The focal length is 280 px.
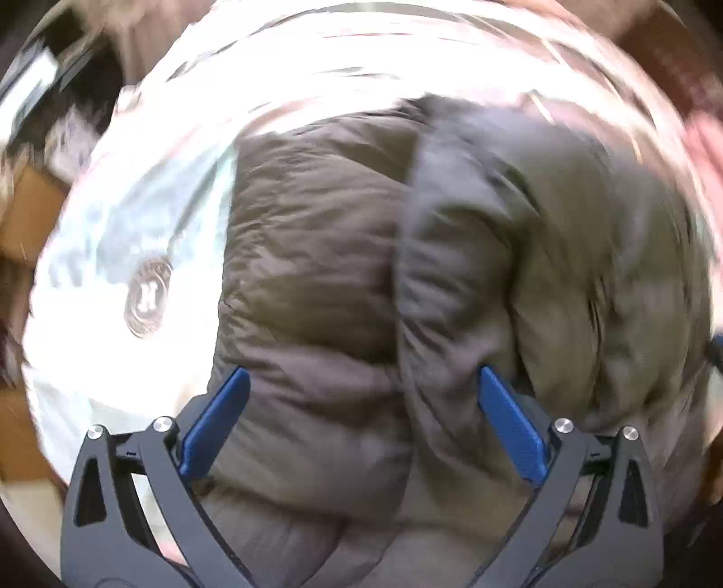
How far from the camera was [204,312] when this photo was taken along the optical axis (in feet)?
0.708

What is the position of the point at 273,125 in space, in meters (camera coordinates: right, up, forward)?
(-0.098, 0.185, 0.263)

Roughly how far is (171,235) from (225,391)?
8.99 inches

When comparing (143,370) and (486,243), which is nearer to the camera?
(486,243)

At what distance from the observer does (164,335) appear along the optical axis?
8.34 inches

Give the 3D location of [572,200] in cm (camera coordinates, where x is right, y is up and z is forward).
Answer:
(10.5, 4.4, 10.3)

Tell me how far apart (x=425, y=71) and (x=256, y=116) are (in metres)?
0.242

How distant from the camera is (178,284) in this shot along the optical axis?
0.733 ft

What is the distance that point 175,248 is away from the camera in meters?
0.232

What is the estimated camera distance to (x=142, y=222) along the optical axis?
0.809ft

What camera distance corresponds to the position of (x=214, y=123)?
0.904 ft

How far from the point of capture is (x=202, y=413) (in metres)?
0.073

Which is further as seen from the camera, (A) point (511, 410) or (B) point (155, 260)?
(B) point (155, 260)

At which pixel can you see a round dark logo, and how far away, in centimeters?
(147, 296), 22.3 centimeters

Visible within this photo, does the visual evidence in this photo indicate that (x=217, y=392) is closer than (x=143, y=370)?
Yes

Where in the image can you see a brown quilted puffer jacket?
[316, 253]

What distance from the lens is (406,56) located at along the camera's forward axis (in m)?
0.309

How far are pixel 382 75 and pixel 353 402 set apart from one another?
383mm

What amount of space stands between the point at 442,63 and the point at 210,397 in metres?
0.480
